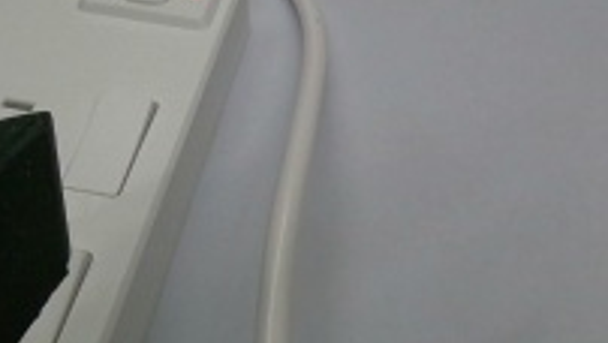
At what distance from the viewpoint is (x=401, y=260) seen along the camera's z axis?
173 mm

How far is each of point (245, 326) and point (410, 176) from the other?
64 mm

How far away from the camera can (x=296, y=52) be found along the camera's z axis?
0.217 meters

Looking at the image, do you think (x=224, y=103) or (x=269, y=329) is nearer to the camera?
(x=269, y=329)

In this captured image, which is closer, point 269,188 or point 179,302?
point 179,302

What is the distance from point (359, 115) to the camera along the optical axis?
0.202m

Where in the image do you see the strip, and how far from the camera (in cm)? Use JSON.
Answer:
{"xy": [1, 52], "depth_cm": 17.6}

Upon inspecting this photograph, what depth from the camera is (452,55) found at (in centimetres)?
22.0

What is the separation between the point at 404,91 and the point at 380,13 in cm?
3.8

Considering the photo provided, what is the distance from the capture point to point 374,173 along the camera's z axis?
7.46 inches

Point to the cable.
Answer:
(302, 115)

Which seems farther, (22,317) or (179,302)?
(179,302)

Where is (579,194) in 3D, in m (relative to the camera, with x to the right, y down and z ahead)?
(0.081, 0.007, 0.188)

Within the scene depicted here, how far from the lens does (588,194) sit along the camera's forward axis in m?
0.188

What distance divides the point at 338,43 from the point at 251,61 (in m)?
0.031

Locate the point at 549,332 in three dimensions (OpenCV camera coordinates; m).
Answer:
(0.061, 0.040, 0.163)

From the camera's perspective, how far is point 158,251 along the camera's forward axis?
0.155 m

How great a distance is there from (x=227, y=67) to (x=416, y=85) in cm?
6.2

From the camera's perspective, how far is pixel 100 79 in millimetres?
172
